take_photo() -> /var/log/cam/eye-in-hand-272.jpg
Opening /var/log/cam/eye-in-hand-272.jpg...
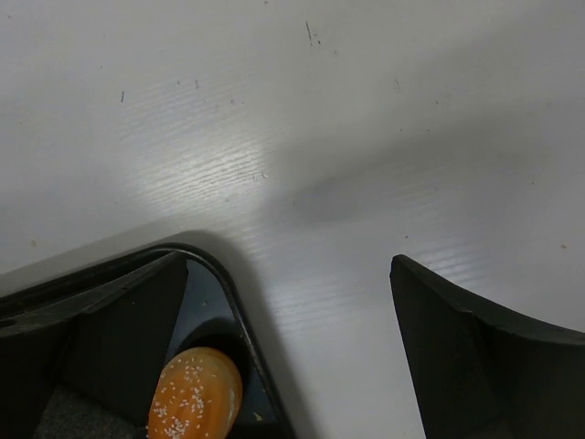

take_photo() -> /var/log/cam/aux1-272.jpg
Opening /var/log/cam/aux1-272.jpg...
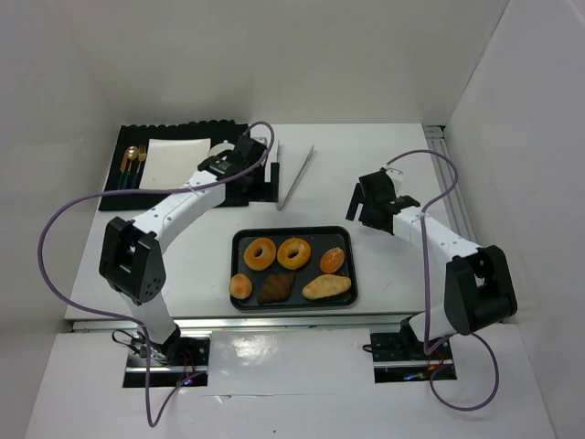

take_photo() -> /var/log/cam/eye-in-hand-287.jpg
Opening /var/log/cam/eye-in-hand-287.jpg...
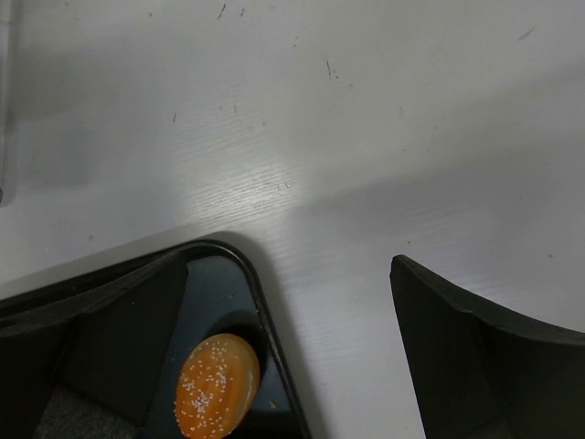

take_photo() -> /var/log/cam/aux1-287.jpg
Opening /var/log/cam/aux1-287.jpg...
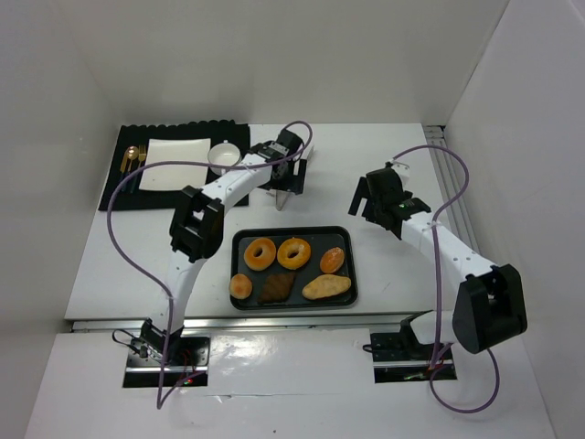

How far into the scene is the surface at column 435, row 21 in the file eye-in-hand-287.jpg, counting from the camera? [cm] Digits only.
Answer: 22.5
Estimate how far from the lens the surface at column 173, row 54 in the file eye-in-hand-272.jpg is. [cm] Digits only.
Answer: 20.3
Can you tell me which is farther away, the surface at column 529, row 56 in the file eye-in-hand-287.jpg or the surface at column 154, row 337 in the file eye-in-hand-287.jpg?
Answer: surface at column 529, row 56 in the file eye-in-hand-287.jpg
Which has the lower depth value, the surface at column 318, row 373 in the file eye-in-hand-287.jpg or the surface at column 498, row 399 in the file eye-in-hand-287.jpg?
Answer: surface at column 498, row 399 in the file eye-in-hand-287.jpg
